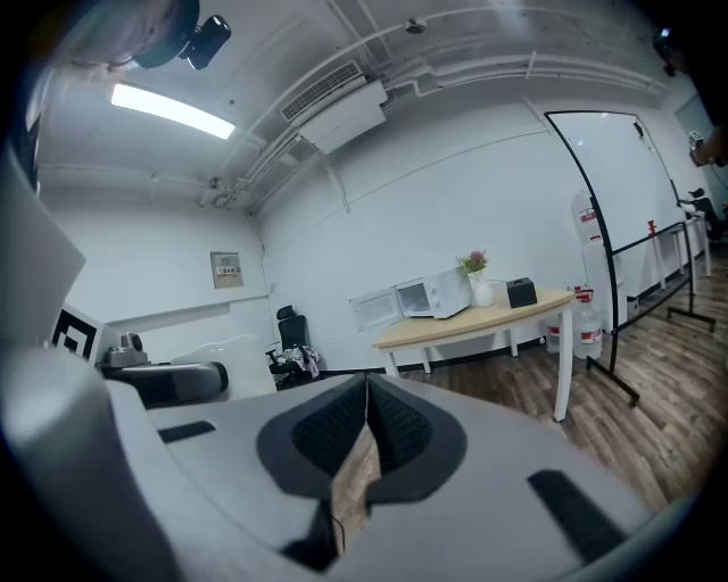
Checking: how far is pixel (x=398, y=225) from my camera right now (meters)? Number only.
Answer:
1.85
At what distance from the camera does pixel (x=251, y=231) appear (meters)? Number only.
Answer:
2.74
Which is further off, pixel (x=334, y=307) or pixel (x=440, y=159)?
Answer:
pixel (x=334, y=307)
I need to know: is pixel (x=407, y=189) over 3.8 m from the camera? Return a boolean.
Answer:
false
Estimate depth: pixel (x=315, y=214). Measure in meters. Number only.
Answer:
2.31
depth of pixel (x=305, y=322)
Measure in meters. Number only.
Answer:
2.54
